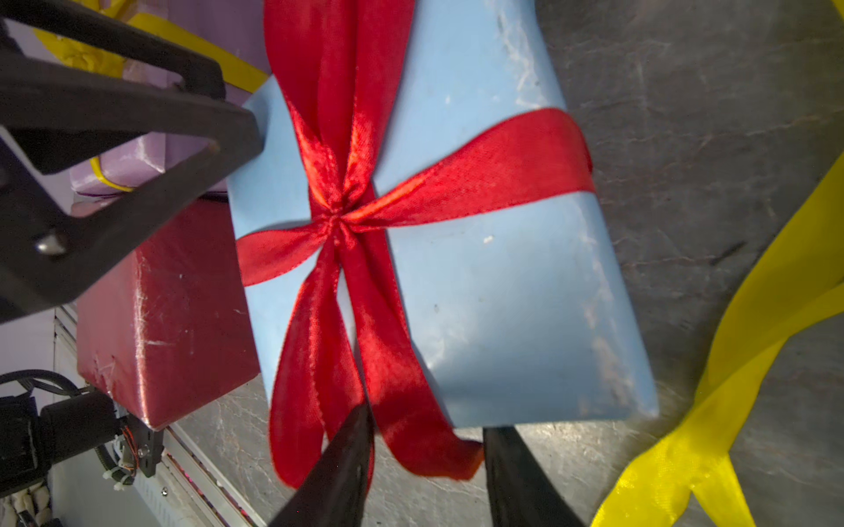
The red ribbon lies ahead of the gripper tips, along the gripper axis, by 0.039 m.
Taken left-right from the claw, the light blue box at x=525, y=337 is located 0.023 m to the right.
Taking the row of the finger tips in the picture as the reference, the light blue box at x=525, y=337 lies above it.
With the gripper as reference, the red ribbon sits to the left.
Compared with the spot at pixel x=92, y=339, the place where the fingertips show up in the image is lower.
